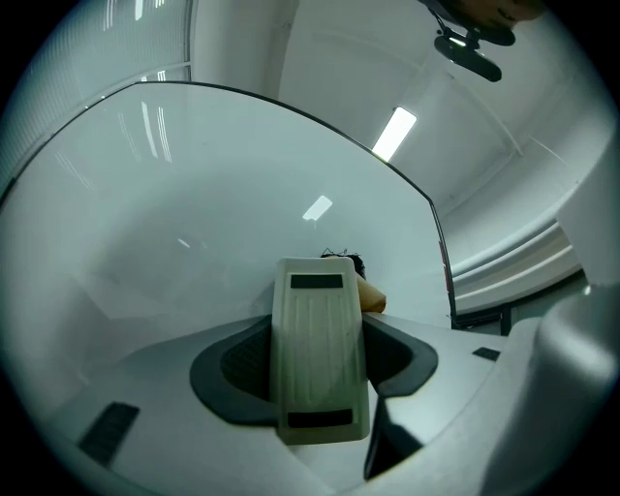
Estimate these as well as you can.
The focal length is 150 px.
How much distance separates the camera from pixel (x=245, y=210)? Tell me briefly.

12.6 cm, roughly.

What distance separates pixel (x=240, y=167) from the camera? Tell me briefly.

Looks like 14.3 cm.

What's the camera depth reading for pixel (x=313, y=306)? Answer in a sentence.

It's roughly 8.0 cm from the lens.

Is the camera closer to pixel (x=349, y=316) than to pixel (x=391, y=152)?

Yes

